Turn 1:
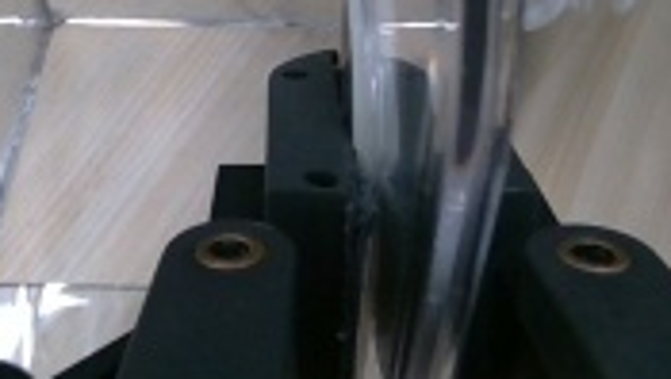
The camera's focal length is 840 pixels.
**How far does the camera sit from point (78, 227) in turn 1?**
around 193 mm

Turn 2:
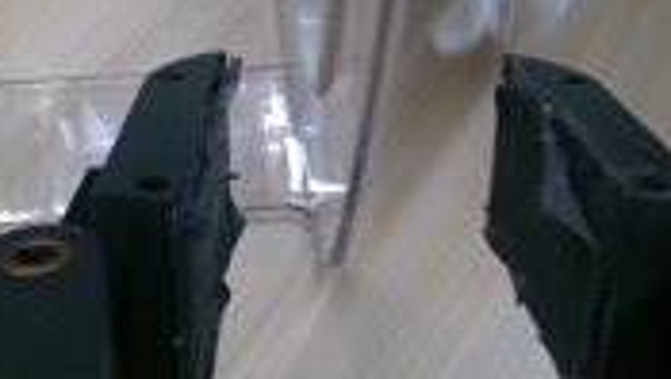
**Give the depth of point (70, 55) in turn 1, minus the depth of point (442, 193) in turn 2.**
30 mm

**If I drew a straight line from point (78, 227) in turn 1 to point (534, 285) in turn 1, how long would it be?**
around 143 mm

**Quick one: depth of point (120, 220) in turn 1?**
around 195 mm

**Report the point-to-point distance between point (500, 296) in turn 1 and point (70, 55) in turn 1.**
around 171 mm

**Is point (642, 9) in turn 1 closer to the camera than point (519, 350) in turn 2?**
nope

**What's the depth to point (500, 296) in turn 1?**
around 81 mm

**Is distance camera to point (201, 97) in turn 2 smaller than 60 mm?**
nope

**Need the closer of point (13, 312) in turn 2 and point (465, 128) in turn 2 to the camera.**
point (13, 312) in turn 2

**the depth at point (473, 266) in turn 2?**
around 182 mm

